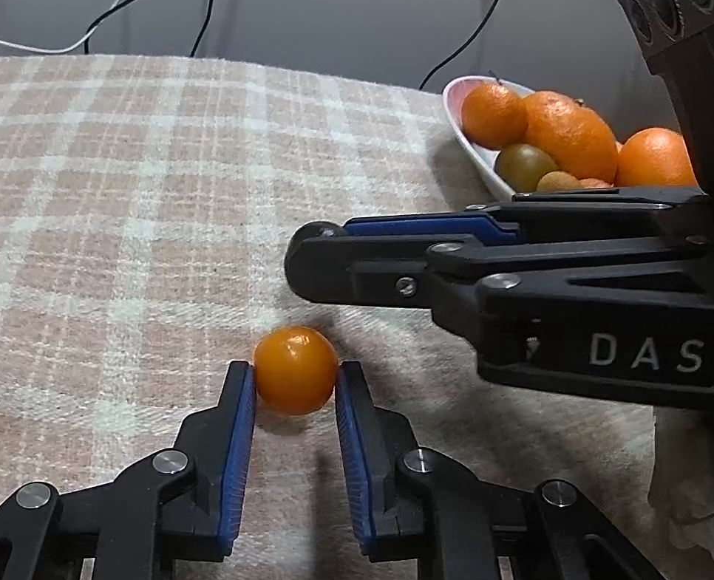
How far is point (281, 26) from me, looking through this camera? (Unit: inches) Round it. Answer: From the lens, point (281, 26) is about 15 in away.
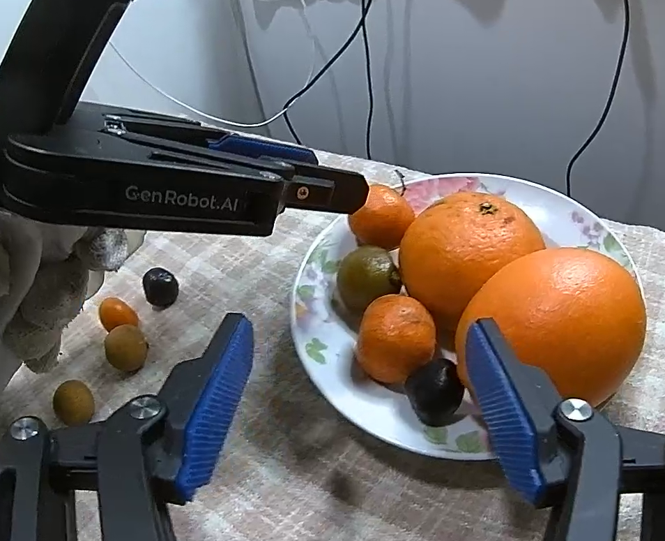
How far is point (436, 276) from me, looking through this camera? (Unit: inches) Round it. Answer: From the lens, point (436, 276) is about 7 in away.
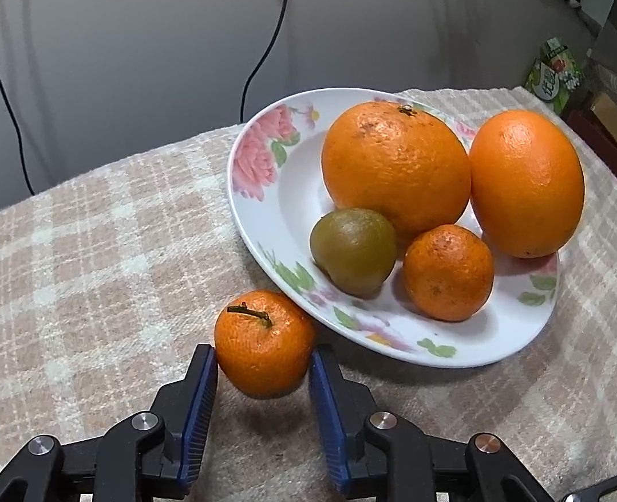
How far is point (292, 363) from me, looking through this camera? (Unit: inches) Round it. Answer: From the lens, point (292, 363) is about 4 in away.
